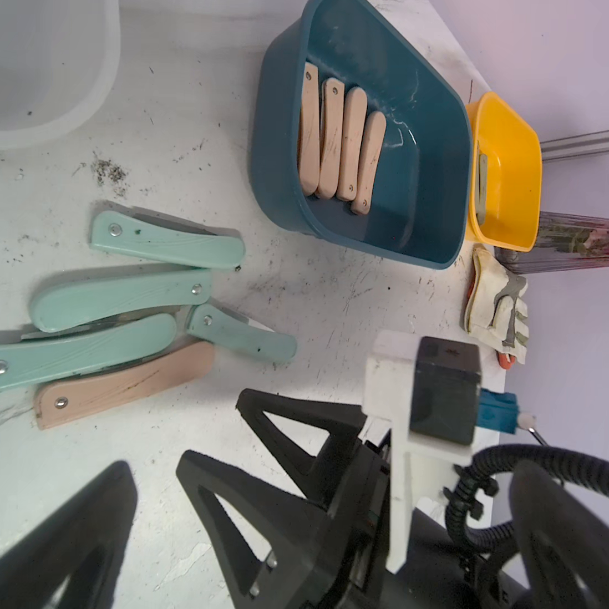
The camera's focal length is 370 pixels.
the teal storage box near column 411, row 228 side-to-side offset	Right 96 millimeters
